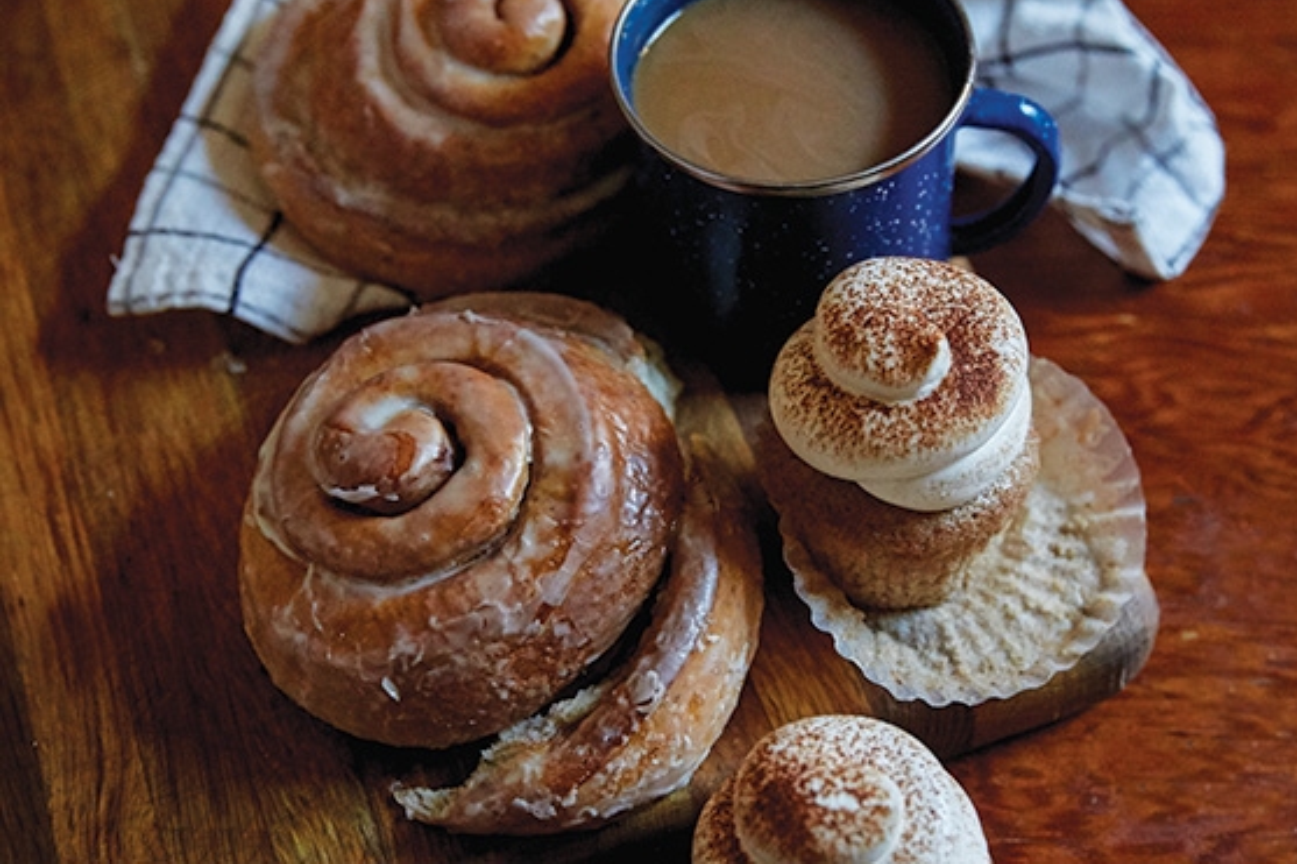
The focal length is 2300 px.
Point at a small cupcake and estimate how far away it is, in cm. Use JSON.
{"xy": [904, 427], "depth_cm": 48.9}
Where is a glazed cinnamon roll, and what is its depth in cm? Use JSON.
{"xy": [459, 518], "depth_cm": 49.0}
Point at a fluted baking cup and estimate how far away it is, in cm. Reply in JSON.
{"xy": [1016, 574], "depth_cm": 54.0}
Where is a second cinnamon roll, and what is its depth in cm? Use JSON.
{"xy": [450, 96], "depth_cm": 55.9}
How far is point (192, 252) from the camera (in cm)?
58.4
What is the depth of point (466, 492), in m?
0.49
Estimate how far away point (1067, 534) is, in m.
0.55
